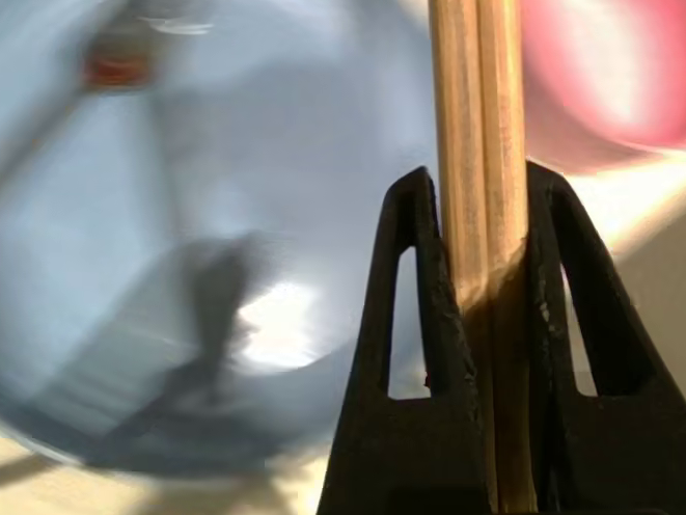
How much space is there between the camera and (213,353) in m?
0.251

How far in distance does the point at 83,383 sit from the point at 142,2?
0.142 meters

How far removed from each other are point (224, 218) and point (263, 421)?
76 millimetres

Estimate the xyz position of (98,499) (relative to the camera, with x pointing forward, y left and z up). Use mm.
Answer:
(236, 79, -79)

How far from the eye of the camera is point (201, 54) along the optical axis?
0.890 ft

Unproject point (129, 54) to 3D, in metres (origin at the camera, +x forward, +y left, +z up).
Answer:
(0.261, 0.079, 0.076)

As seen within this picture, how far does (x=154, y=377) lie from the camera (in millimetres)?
243

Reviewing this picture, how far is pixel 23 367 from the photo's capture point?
0.231m

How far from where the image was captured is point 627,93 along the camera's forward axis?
296 millimetres

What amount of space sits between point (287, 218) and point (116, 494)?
0.112 m

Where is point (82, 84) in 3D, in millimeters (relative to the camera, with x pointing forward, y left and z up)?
(254, 93, 63)

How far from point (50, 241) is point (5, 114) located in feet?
0.151

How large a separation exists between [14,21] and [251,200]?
10.1 cm

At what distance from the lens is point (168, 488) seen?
0.786 feet

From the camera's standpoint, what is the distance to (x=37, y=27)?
0.813ft

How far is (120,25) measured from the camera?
0.260 metres

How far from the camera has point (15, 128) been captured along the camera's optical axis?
24.4 centimetres

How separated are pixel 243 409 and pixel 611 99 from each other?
208 mm
